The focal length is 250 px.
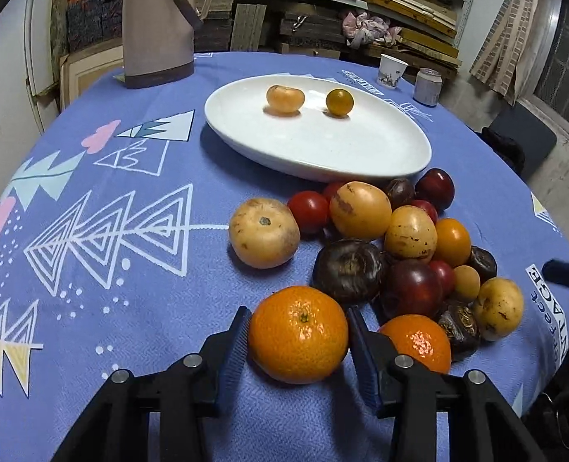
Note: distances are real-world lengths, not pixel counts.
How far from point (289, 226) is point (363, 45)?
152.7 centimetres

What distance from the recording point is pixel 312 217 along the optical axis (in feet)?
0.54

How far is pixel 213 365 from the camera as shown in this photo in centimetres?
7.7

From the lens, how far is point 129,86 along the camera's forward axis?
1.272ft

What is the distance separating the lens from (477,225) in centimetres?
22.3

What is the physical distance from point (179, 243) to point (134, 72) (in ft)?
1.46

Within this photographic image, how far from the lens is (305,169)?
0.18 metres

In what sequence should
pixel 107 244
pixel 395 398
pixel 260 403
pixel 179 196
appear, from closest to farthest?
pixel 395 398, pixel 260 403, pixel 107 244, pixel 179 196

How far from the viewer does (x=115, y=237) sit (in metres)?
0.16

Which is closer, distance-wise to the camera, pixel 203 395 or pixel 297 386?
pixel 203 395

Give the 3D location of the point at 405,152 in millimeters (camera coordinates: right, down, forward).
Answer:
(142, -96, 268)

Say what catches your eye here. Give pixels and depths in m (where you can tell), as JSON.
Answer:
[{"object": "blue patterned cloth", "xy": [92, 298], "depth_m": 0.126}, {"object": "tall beige flask", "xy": [158, 29]}, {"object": "mandarin", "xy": [298, 334], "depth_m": 0.095}, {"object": "small can", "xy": [427, 87], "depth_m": 0.469}, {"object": "desk", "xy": [133, 257], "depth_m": 0.151}, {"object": "paper cup", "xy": [391, 71], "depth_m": 0.498}]

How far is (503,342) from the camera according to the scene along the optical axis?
0.426ft

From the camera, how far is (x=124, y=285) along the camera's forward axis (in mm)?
136

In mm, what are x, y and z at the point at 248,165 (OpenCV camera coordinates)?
(-33, -61, 229)

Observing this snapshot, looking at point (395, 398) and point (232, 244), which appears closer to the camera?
point (395, 398)

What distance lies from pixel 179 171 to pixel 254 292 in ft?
0.45

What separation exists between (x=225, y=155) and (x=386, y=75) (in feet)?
1.72
